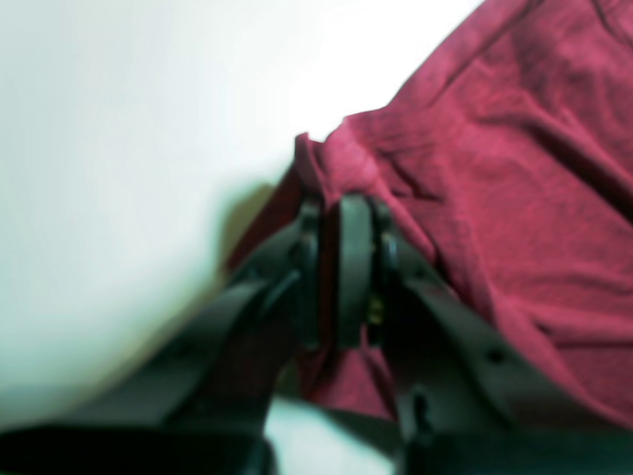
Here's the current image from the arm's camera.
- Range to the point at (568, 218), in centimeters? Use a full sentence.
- In this image, the depth of the point at (568, 218) is roughly 18.0 centimeters.
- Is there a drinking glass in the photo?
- No, there isn't.
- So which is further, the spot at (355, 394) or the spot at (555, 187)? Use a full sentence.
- When the spot at (355, 394) and the spot at (555, 187) are compared by camera distance, the farther is the spot at (555, 187).
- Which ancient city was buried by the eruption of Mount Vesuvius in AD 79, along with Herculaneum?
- Pompeii
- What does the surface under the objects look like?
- A plain, pale, whitish surface.
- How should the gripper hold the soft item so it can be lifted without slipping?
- Pinch a raised fold firmly, then lift slowly.
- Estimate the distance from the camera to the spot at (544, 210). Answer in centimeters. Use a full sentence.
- As far as I can tell, the spot at (544, 210) is 17.8 centimeters from the camera.
